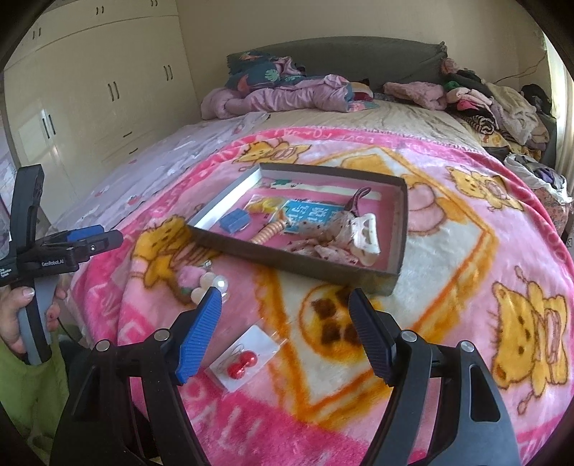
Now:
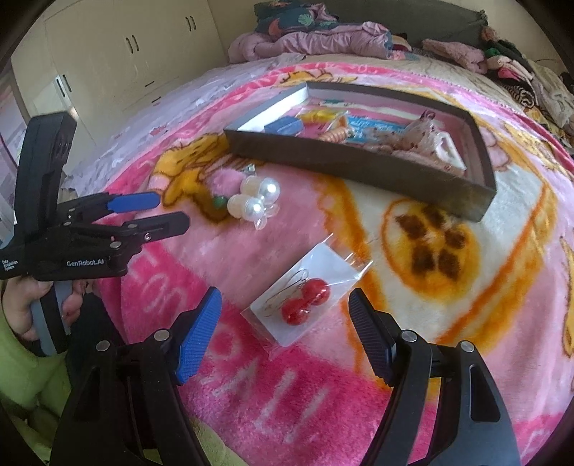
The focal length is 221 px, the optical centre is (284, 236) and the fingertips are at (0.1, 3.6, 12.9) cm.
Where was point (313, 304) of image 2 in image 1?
[246, 367]
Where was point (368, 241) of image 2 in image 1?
[289, 322]
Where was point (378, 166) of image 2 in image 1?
[301, 262]
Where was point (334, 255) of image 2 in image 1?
[262, 333]
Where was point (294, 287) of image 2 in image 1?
[234, 355]
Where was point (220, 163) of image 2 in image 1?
[186, 251]
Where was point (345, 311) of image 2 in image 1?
[271, 370]
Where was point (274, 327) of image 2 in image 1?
[224, 380]
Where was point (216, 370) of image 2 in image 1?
[191, 407]
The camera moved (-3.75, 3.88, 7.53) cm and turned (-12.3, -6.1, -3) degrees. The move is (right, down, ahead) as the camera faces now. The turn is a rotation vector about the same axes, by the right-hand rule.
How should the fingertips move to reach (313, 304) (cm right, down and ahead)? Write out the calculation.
Match in image 1: (246, 367)
Lens distortion: too large to triangulate
Estimated depth ~ 12.7 cm
Right of the camera ~ 1.7 cm
Down from the camera ~ 4.1 cm
Offset = (right, down, depth) - fingertips = (1.7, 4.1, 12.7) - (0.1, 3.6, 12.9) = (1.6, 0.5, -0.2) cm
Between the fingers? yes
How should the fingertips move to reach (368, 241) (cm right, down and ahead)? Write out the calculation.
Match in image 1: (289, 322)
Lens distortion: too large to triangulate
Estimated depth ~ 15.8 cm
Right of the camera ~ 6.3 cm
Down from the camera ~ 0.4 cm
Offset = (right, down, depth) - fingertips = (6.3, 0.4, 15.8) - (0.1, 3.6, 12.9) = (6.2, -3.2, 2.9) cm
Between the fingers? no
